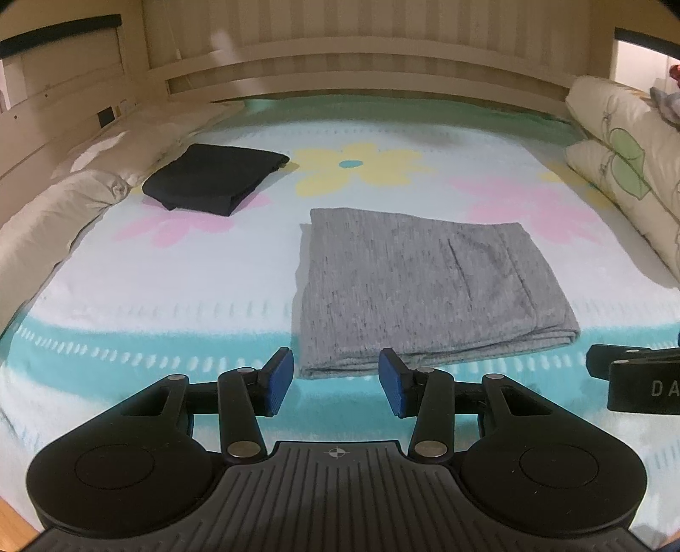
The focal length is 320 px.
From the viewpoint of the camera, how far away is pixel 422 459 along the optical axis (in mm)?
61

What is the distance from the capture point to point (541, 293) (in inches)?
10.36

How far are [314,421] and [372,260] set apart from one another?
16.1cm

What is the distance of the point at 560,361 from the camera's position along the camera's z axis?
27.8 cm

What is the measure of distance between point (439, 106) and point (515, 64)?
0.376 m

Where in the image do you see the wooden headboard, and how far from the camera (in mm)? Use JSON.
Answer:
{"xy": [340, 81], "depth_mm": 987}

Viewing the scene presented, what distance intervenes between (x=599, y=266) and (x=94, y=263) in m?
0.884

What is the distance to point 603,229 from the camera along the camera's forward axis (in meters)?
0.461

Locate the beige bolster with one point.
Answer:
(55, 212)

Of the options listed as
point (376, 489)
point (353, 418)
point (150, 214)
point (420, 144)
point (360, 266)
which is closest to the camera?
point (376, 489)

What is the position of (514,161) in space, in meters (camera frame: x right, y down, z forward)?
(0.412, -0.316, 0.651)

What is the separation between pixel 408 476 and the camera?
0.055 m

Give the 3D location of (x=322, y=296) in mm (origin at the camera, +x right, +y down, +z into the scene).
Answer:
(-21, 5, 284)

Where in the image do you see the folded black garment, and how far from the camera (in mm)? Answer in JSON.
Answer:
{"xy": [213, 183], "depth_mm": 552}

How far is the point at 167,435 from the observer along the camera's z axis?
0.061m

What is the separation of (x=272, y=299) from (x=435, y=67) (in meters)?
1.078

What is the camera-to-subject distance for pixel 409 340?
243mm

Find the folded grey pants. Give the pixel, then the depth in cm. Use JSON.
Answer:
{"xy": [425, 297], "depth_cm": 27.1}

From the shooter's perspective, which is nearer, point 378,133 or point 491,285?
point 491,285

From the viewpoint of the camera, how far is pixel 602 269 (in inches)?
15.25

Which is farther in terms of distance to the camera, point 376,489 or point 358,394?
point 358,394
